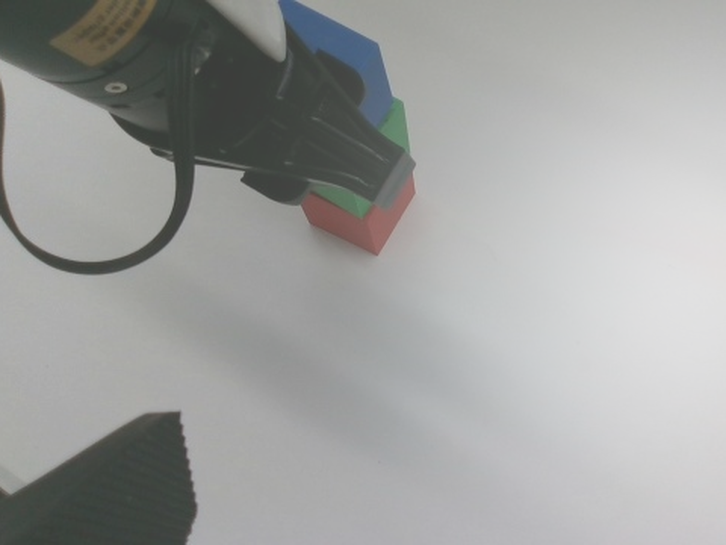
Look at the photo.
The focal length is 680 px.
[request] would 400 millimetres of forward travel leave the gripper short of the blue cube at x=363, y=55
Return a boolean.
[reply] False
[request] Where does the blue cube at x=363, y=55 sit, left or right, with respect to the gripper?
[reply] left
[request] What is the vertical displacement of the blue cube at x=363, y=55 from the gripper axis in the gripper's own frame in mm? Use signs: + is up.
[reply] +55
